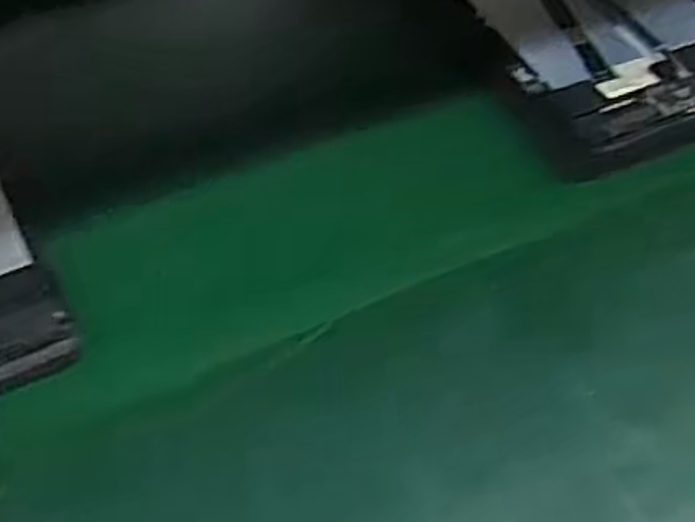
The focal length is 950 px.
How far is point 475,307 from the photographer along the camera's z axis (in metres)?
0.450

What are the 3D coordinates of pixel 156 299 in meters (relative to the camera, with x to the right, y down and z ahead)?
(-0.087, 0.017, 0.438)

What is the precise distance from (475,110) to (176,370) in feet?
0.729

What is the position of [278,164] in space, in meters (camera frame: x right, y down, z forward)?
(-0.036, -0.050, 0.495)

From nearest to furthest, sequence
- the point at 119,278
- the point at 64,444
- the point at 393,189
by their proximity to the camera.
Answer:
1. the point at 64,444
2. the point at 119,278
3. the point at 393,189

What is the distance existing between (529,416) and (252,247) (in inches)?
5.89

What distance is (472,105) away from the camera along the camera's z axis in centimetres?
52.8

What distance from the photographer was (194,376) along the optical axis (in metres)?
0.419

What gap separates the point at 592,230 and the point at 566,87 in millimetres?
92

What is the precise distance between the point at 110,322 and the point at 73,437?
0.054m

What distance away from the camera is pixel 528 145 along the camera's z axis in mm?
506

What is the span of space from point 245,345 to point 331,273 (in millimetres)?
55

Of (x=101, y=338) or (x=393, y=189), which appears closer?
(x=101, y=338)

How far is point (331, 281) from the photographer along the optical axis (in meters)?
0.448

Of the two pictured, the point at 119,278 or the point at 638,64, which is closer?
the point at 119,278

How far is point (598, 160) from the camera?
1.608ft

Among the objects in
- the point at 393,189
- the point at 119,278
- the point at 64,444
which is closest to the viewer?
the point at 64,444

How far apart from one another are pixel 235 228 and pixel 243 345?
62 millimetres

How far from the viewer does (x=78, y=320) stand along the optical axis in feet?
1.414

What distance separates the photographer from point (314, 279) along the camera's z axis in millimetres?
448

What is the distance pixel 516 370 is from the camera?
438 millimetres

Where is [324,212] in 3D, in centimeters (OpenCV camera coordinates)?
(-1.1, -2.4, 47.6)

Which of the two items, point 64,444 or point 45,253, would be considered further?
point 45,253
